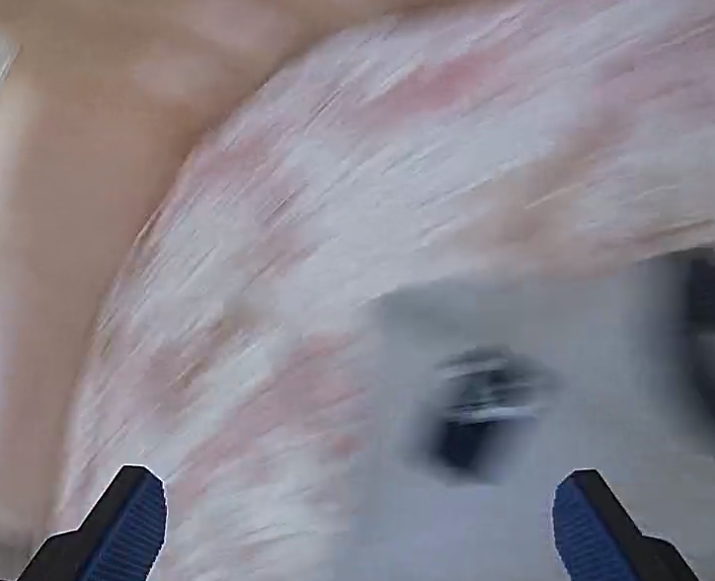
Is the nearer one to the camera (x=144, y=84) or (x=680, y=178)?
(x=680, y=178)

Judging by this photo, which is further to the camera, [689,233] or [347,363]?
[347,363]

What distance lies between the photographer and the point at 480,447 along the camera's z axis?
8.06 inches

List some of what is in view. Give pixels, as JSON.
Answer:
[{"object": "shirt", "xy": [563, 470]}]

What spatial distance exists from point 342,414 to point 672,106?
197mm

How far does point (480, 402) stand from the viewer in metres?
0.211

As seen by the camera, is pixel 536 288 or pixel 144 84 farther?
pixel 144 84

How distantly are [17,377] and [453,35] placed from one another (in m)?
0.530

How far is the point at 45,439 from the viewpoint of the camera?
0.576 metres

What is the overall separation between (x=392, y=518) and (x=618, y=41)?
0.236 m

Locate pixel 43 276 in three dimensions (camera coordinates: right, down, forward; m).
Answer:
(-0.331, -0.017, 0.585)

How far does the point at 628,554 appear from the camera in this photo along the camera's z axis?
7.9 cm

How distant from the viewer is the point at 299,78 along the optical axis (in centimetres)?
46.4

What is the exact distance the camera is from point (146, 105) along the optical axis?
630 mm

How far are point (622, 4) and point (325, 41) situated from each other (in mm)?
261

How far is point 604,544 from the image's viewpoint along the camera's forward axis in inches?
3.37

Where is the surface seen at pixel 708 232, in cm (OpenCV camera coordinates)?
(12.4, -2.1, 18.9)

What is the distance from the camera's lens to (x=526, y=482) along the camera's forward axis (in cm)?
18.9
